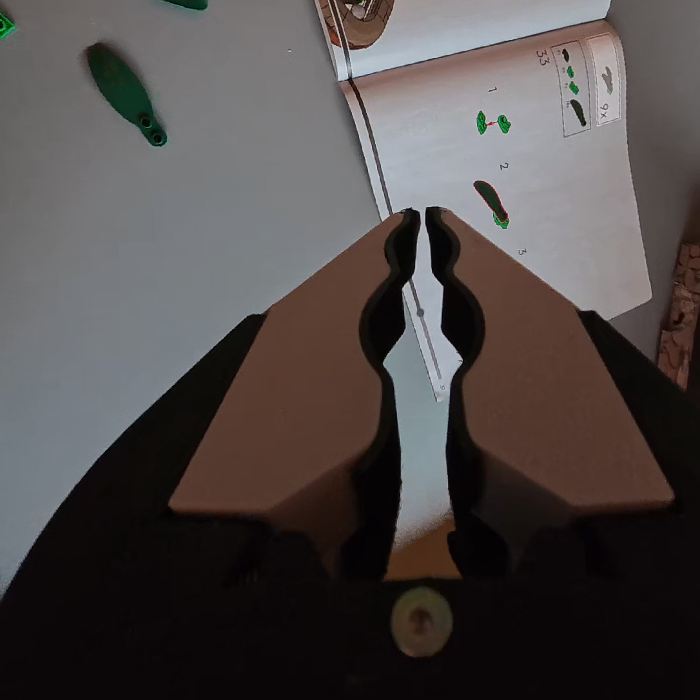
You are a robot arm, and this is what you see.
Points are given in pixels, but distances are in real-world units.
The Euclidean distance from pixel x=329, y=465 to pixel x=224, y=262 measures 21 centimetres.
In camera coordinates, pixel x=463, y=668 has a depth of 5 centimetres.
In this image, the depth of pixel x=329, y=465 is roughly 7 centimetres.
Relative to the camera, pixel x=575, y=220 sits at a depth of 31 centimetres.
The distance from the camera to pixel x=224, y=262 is 27 centimetres.
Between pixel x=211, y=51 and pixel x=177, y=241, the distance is 9 centimetres.
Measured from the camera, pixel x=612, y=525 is 6 centimetres away.
